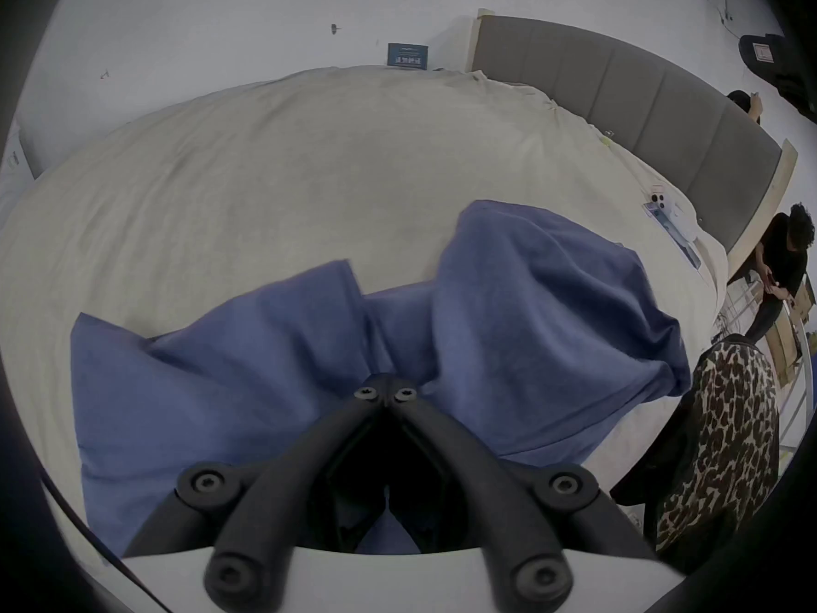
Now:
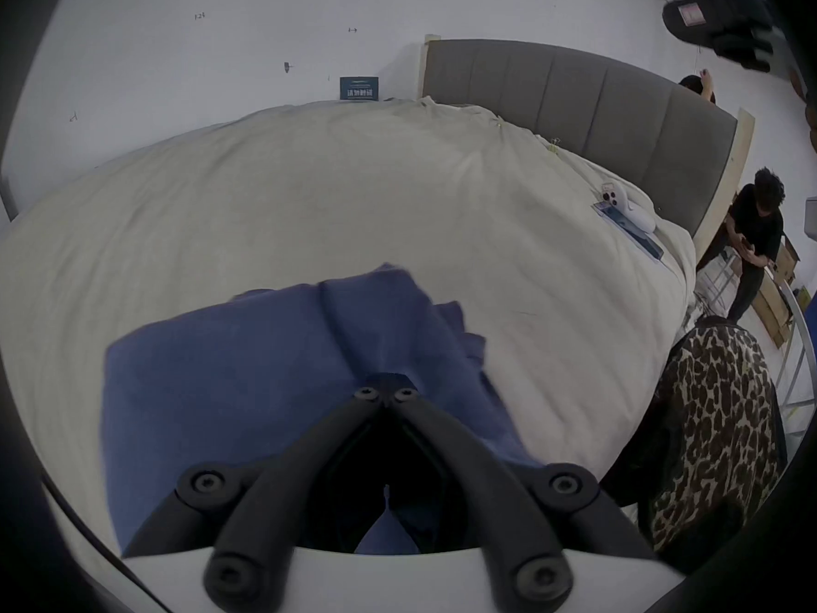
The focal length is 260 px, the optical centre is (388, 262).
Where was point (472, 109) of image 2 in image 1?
[525, 89]
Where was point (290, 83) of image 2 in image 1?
[336, 46]
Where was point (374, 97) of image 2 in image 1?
[422, 66]
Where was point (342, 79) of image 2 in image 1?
[391, 45]
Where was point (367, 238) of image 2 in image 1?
[442, 207]
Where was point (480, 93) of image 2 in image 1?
[534, 74]
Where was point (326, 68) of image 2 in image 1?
[374, 34]
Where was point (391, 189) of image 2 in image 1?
[459, 160]
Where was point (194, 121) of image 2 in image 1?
[234, 78]
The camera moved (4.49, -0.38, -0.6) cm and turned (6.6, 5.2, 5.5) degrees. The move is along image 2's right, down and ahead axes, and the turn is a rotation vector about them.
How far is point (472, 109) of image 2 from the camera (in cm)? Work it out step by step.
Same point in image 1: (525, 89)
Lens distortion: too large to triangulate
Depth ≈ 69.2 cm
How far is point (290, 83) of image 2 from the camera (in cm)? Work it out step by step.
Same point in image 1: (336, 46)
Lens distortion: too large to triangulate
Depth ≈ 83.3 cm
